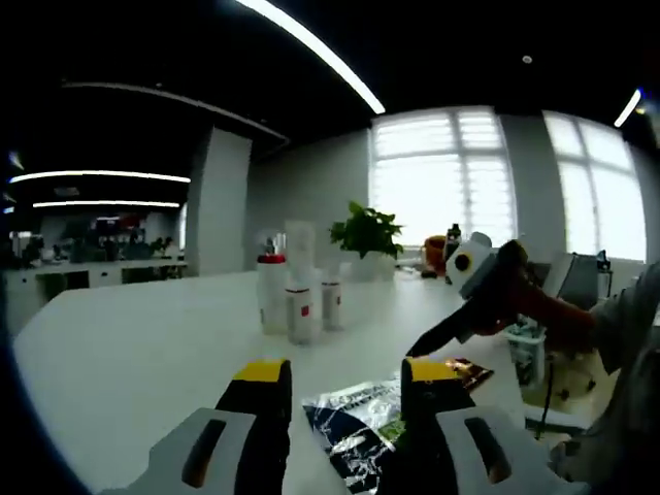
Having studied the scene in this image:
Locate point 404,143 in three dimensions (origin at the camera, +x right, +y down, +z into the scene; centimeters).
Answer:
(78.2, -143.4, 232.6)

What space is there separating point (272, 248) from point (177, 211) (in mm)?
5366

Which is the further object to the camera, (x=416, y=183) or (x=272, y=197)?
(x=272, y=197)

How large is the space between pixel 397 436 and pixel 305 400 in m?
0.092

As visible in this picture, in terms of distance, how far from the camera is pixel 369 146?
2557 mm

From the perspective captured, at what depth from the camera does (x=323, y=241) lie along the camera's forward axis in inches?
116.60

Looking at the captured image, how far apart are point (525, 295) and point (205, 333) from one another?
47.8 centimetres

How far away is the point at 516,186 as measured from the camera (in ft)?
5.541

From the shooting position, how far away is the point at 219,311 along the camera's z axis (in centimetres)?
42.1

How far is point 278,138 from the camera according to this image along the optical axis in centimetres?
307.2

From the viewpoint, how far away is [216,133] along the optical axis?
229.1 centimetres

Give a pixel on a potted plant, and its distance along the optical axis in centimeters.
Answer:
(366, 232), 102.2 centimeters

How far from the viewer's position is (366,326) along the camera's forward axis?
0.387 metres

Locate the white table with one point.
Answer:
(134, 352)

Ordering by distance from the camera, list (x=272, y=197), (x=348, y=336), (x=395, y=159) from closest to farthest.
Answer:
1. (x=348, y=336)
2. (x=395, y=159)
3. (x=272, y=197)

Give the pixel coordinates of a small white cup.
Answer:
[529, 356]

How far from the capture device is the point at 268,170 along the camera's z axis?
3.620m

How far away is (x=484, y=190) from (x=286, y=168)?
2970mm

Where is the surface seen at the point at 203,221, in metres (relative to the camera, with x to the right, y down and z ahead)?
(-1.729, -0.500, 2.335)

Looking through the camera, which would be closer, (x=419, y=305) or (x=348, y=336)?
(x=348, y=336)
